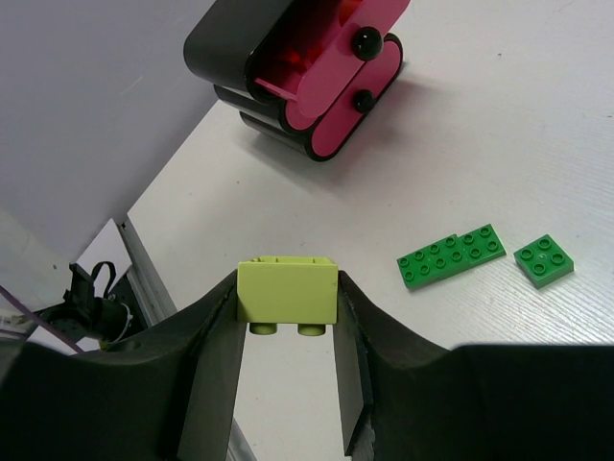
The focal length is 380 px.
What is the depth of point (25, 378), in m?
0.035
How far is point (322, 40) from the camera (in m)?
0.423
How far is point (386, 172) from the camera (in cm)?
46.4
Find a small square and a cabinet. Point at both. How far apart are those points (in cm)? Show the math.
Small square: at (544, 260), depth: about 31.0 cm
Cabinet: at (225, 48), depth: about 42.8 cm
Gap in the image plane: about 37.4 cm
Depth gap = 42.8 - 31.0 = 11.8 cm
Total distance = sqrt(gap in the image plane^2 + depth gap^2) = sqrt(37.4^2 + 11.8^2) = 39.2 cm
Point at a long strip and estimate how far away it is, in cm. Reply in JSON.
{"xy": [451, 256], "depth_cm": 35.3}
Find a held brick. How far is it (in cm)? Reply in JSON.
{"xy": [288, 291], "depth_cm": 12.3}
